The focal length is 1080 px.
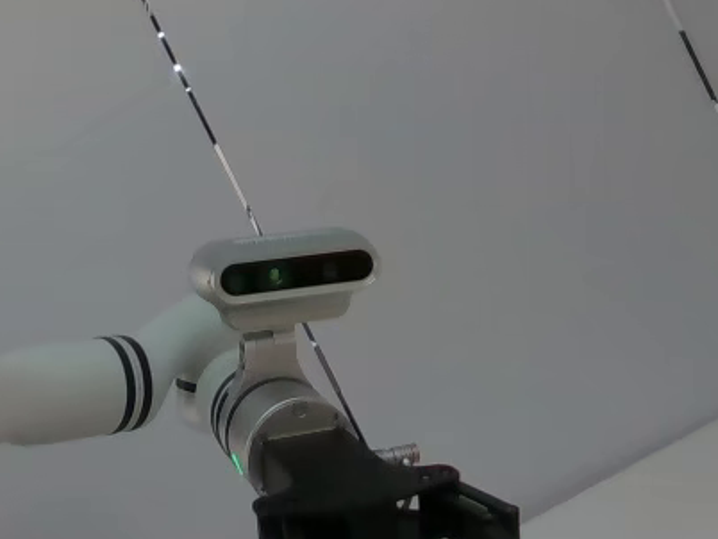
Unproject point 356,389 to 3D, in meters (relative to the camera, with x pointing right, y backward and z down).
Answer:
(-0.002, -0.922, 0.103)

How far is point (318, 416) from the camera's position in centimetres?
51.8

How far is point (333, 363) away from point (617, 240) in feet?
0.88

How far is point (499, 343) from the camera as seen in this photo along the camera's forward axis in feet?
3.08

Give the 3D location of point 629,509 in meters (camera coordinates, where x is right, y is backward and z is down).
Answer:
(0.209, -0.856, 0.186)

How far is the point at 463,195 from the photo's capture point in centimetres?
93.3

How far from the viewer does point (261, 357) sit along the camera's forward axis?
0.54 metres

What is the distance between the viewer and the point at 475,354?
3.076 feet

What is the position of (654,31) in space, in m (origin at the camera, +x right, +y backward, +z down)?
(0.253, -0.954, -0.205)

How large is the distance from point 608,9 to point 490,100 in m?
0.13

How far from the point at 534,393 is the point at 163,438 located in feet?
1.05

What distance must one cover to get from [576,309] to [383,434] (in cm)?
19.9

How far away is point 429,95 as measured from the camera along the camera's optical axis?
3.037ft

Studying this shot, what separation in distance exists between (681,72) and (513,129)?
0.15 metres

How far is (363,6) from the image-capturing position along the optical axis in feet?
3.00

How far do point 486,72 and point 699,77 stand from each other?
186 millimetres

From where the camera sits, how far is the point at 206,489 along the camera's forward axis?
0.89 metres

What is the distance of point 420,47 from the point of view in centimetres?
92.4
